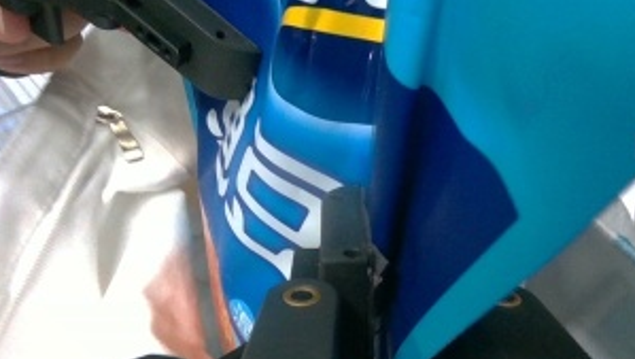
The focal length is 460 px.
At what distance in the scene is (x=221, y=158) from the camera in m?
0.151

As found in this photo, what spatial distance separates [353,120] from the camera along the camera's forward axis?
0.334 feet

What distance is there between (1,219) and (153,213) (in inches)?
2.55

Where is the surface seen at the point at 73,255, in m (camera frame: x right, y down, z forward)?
(-0.111, 0.035, 0.211)

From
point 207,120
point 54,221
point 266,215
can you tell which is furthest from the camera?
point 54,221

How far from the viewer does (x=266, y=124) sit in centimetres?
10.3

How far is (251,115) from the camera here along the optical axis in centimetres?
13.2

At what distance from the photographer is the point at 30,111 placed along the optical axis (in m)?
0.216

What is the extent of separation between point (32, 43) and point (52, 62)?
0.062ft

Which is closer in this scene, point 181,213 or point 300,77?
point 300,77

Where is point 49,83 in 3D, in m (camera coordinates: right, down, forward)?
(-0.130, -0.046, 0.229)

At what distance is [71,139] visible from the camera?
227mm

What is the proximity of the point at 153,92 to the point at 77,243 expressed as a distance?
90 mm

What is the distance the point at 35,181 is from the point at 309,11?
6.42 inches

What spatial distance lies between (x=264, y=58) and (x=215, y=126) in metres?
0.042

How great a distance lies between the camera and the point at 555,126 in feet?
0.134

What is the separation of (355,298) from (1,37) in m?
0.157

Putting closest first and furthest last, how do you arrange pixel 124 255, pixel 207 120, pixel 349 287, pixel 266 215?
1. pixel 349 287
2. pixel 266 215
3. pixel 207 120
4. pixel 124 255

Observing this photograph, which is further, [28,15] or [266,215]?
[28,15]

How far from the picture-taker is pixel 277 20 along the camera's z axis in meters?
0.120

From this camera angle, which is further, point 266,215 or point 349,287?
point 266,215

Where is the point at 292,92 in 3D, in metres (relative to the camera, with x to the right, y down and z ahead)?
(-0.005, -0.018, 0.096)

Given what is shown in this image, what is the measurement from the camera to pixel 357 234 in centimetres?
8.0
